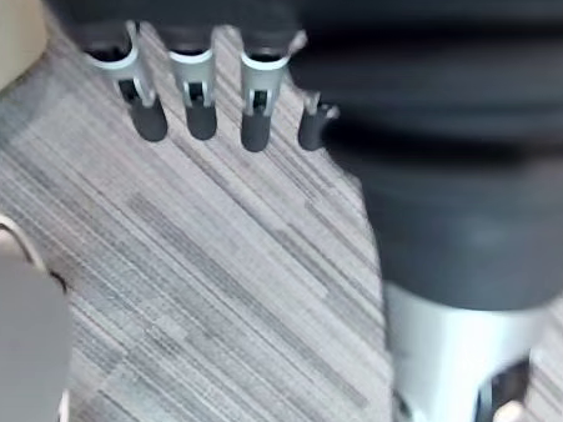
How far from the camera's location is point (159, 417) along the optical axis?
54.7 cm

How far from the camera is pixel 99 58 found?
0.478 ft

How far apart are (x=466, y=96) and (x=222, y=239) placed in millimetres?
548

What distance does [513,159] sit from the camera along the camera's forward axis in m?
0.11

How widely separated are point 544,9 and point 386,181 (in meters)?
0.06

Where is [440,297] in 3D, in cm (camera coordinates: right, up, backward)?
(6.0, -3.3, -15.0)

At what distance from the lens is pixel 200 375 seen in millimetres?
576

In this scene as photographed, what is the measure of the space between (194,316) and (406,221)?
0.51m

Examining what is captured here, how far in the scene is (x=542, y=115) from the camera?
102mm

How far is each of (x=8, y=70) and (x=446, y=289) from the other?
563 millimetres

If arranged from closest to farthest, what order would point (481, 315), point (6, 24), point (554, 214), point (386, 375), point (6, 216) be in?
point (554, 214)
point (481, 315)
point (6, 24)
point (6, 216)
point (386, 375)

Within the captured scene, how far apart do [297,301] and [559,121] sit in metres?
0.57

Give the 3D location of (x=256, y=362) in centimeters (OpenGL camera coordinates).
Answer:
(-4.2, -24.5, -60.6)

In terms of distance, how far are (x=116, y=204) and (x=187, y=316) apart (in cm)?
21.0

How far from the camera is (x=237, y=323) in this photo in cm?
60.7

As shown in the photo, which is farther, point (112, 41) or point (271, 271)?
point (271, 271)

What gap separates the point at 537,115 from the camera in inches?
4.02

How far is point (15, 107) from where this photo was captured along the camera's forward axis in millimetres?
545

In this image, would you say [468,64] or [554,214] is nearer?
[468,64]

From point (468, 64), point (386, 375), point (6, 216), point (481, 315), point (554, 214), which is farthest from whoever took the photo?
point (386, 375)

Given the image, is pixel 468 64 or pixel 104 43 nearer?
pixel 468 64

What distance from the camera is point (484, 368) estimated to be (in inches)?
6.37

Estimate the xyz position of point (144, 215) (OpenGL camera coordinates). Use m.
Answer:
(-0.221, -0.007, -0.586)
